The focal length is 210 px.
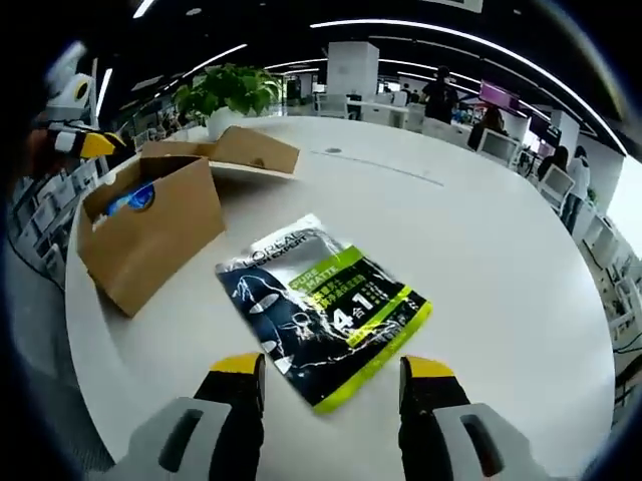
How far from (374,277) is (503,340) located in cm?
13.4

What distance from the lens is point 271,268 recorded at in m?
0.180

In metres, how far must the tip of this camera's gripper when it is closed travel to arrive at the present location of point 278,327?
0.050

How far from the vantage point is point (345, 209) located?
0.256m

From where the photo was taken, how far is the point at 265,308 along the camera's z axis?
0.496 feet

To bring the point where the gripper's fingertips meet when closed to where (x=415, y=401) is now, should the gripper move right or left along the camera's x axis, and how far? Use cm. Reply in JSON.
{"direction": "right", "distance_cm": 2.1}

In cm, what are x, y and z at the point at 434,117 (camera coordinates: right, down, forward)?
(128.5, -171.0, 195.1)

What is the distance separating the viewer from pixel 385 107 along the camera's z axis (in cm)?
236.3

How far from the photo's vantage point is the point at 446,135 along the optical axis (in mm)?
2034

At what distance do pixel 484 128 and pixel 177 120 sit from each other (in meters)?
6.206

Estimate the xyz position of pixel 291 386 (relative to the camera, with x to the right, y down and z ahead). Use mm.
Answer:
(-24, 81, 114)

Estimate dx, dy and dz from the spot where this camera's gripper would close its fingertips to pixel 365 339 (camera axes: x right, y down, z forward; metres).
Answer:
(0.013, 0.001, 0.009)

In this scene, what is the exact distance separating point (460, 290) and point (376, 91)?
5.697 meters

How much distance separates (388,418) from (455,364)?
6.3cm

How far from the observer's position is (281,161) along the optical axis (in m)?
0.266

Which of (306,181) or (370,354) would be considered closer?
(370,354)

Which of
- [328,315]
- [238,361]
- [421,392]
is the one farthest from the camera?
[328,315]

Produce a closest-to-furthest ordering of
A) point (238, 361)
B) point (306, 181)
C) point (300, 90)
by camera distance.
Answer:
point (238, 361) → point (306, 181) → point (300, 90)

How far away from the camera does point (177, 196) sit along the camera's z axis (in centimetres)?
15.0

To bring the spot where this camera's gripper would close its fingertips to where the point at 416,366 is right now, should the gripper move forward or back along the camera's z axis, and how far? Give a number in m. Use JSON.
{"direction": "back", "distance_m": 0.040}

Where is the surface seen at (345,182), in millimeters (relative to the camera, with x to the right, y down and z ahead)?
(25, -115, 315)

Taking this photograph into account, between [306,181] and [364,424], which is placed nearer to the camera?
[364,424]

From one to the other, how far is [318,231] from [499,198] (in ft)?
1.333

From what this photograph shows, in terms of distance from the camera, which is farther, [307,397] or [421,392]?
[307,397]

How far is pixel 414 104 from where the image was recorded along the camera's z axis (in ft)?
7.057

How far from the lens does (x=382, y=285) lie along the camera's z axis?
0.560 ft

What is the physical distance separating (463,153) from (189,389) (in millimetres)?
917
